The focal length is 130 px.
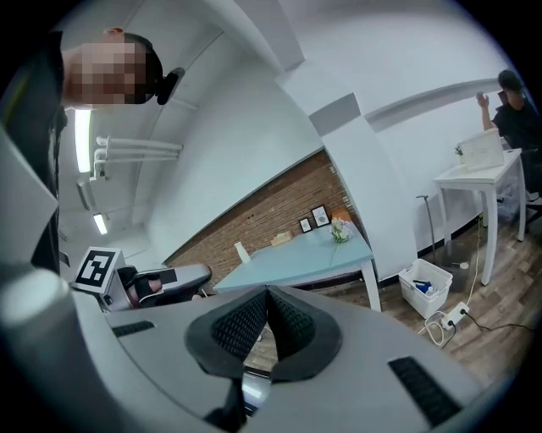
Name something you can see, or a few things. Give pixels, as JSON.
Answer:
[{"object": "white bin", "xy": [423, 287]}, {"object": "white desk", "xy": [479, 172]}]

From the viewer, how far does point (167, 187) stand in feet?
7.192

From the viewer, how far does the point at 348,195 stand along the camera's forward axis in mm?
1122

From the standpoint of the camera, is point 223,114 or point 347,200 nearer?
point 347,200

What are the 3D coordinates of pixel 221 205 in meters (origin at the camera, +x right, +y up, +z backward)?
(-0.636, 0.217, -1.652)

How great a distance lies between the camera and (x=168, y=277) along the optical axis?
0.411 ft

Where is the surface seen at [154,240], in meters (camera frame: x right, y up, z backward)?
(-3.694, -0.599, -3.309)

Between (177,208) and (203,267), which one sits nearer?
(203,267)

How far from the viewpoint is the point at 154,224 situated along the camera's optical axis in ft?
9.785

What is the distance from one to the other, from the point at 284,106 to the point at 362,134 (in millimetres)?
775

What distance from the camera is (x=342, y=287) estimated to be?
1271 mm

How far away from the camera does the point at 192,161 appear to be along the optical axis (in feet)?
5.587

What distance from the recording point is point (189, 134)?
1.618 metres

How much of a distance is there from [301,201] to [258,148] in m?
0.727

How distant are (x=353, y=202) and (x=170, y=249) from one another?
12.619ft

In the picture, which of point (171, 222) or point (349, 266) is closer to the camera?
point (349, 266)

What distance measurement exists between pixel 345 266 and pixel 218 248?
79.52 inches

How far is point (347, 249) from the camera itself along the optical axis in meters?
0.604
